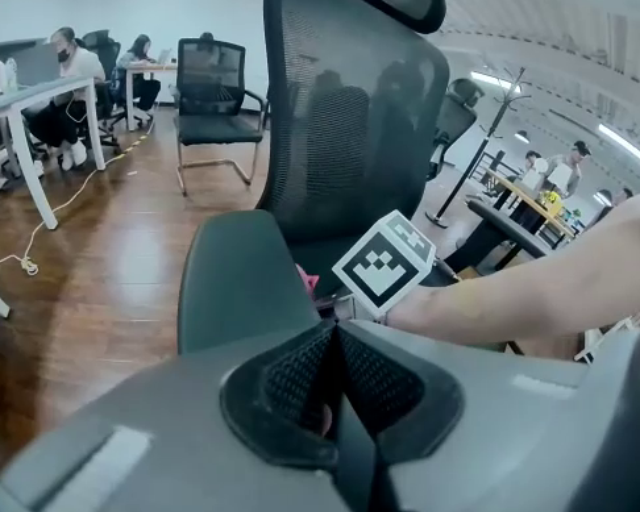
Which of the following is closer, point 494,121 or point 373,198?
point 373,198

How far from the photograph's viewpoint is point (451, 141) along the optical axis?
3.786 ft

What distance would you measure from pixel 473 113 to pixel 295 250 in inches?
61.56

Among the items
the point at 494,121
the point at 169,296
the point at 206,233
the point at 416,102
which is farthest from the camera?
the point at 494,121

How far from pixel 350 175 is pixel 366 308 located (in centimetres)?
28.1

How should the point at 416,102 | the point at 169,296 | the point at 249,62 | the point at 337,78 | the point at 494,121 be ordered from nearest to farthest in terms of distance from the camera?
the point at 337,78 < the point at 416,102 < the point at 169,296 < the point at 494,121 < the point at 249,62

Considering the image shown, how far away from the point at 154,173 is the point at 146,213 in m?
0.506

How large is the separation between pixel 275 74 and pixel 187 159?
5.238ft

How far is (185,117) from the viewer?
2.965ft

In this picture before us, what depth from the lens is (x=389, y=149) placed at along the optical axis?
1.213ft

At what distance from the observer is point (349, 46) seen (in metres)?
0.235

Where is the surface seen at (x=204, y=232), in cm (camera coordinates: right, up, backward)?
(-9.1, 1.7, -14.5)

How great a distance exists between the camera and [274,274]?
134 mm

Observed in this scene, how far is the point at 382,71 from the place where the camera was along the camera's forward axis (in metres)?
0.277

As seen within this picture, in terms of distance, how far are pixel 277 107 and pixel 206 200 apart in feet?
3.522

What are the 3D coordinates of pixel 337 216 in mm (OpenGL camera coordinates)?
(38, 85, -419)

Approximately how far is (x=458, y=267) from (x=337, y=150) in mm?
431

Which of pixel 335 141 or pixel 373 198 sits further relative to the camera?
pixel 373 198

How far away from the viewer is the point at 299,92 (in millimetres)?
253

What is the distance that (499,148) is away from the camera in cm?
321.3

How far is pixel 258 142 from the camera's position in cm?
113.3

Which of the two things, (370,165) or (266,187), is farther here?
(370,165)

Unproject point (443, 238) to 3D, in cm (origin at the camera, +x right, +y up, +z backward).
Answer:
(109.2, 13.0, -158.1)
